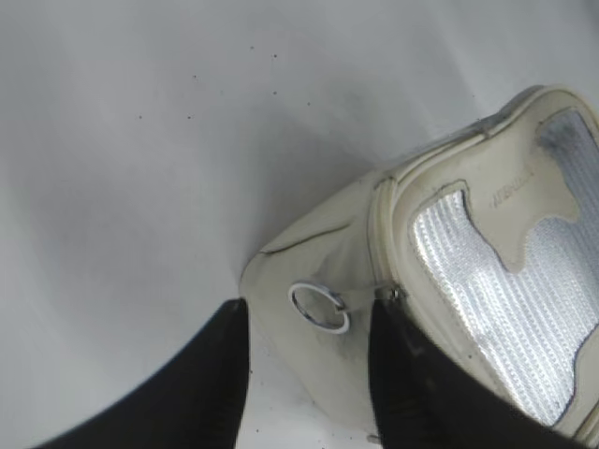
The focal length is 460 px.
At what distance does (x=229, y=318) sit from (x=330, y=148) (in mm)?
259

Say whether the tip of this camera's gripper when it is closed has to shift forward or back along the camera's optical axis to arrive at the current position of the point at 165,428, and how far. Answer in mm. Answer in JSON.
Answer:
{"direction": "back", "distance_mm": 54}

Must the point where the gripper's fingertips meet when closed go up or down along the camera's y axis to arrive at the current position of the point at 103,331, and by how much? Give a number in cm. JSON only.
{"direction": "down", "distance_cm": 2.8}

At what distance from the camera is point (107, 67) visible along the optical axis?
27.8 cm

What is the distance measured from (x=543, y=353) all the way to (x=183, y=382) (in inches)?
7.28

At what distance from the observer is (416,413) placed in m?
0.079

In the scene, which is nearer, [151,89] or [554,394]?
[554,394]

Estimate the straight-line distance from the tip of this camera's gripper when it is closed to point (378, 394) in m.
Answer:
0.021

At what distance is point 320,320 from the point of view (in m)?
0.222

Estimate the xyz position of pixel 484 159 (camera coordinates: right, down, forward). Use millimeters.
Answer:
(87, -23, 218)

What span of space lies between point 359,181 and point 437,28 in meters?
0.208

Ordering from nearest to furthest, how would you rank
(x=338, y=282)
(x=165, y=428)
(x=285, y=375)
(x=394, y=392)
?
(x=165, y=428), (x=394, y=392), (x=338, y=282), (x=285, y=375)

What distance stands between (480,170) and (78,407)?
0.224 metres

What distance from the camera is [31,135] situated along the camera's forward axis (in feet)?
0.813

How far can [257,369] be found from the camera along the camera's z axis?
0.276 meters

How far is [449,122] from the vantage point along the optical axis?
42.9cm

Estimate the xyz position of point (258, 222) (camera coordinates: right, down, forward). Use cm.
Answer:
(-2.7, 0.9, 30.1)

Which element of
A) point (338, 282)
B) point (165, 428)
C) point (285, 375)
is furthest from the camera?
point (285, 375)

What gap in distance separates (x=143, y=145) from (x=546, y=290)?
23.0 cm

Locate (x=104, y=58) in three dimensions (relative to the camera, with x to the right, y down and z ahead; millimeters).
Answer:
(-117, -90, 279)

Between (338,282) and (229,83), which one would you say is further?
(229,83)

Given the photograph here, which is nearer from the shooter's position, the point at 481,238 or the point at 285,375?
the point at 481,238

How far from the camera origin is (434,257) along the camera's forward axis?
19.2cm

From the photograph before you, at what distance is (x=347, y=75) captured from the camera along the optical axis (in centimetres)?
37.9

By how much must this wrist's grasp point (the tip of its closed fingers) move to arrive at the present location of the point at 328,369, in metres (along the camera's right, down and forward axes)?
(0.013, 0.050, 0.126)

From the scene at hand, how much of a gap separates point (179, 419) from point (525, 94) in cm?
25.5

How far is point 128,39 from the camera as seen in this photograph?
0.948ft
